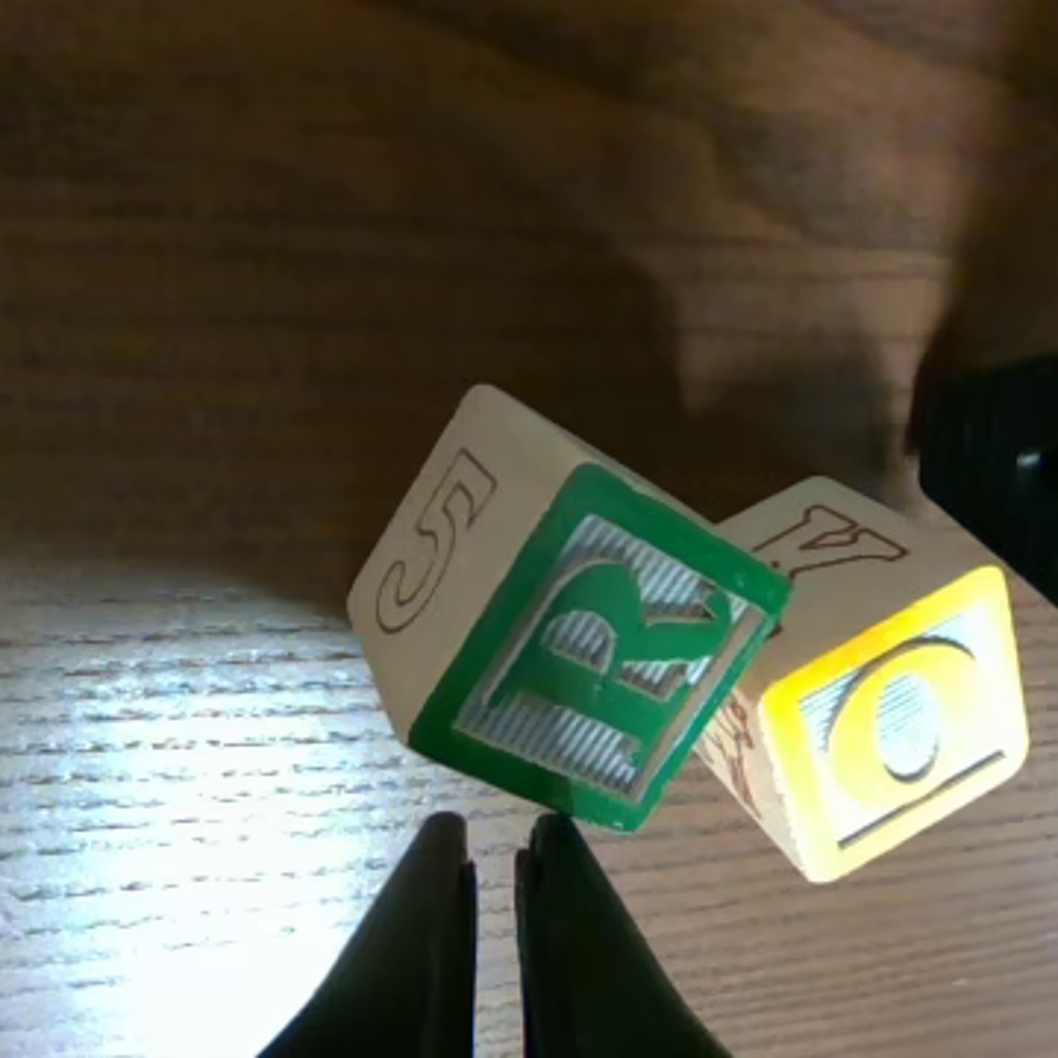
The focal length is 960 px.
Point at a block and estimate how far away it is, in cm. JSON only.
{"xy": [556, 603], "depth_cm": 8.2}
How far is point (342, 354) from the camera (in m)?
0.099
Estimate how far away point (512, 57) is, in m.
0.094
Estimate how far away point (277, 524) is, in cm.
10.4
